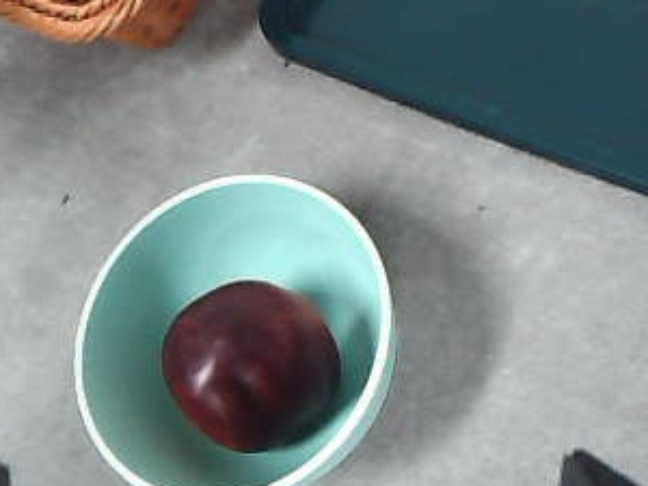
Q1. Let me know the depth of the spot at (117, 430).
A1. It's roughly 35.7 cm from the lens.

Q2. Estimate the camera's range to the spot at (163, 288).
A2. 38.4 cm from the camera.

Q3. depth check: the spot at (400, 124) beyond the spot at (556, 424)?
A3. yes

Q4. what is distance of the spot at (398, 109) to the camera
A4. Somewhere near 41.0 cm.

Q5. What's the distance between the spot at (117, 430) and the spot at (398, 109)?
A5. 17.4 cm or so.

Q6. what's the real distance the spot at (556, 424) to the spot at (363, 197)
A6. They're about 12.0 cm apart.

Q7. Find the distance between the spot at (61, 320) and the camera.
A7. The camera is 42.9 cm from the spot at (61, 320).

